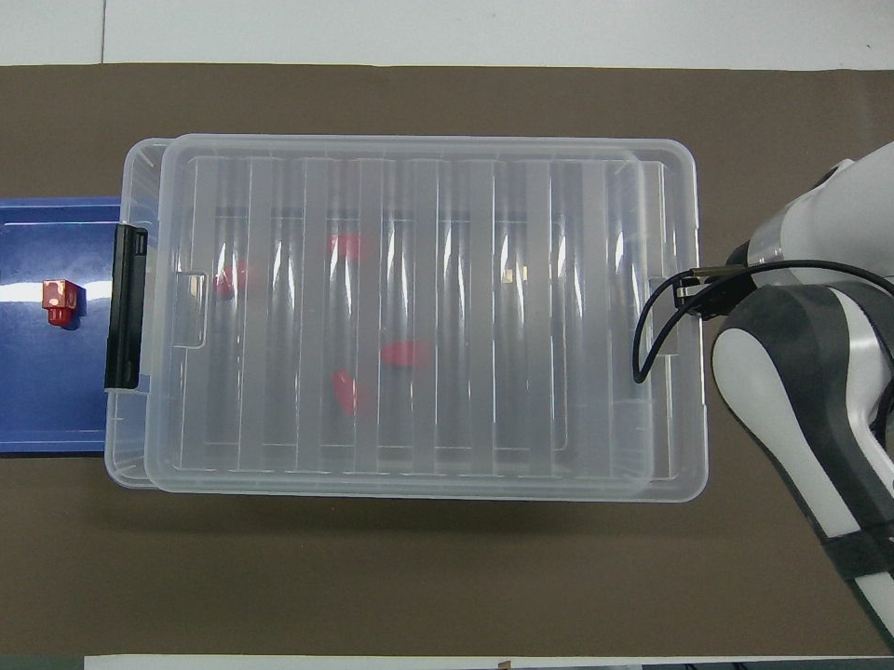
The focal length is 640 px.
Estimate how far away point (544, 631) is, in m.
0.81
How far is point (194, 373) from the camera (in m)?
0.68
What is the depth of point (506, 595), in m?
0.82
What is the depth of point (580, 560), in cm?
82.1
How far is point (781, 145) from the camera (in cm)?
88.6
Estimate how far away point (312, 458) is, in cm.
66.6
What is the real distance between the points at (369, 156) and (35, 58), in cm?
54.7
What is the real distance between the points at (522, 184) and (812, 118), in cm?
50.7
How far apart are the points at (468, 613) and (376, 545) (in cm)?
14.4
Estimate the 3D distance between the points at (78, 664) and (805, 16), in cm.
132.0
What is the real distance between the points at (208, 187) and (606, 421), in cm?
49.6
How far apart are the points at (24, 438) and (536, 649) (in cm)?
71.1
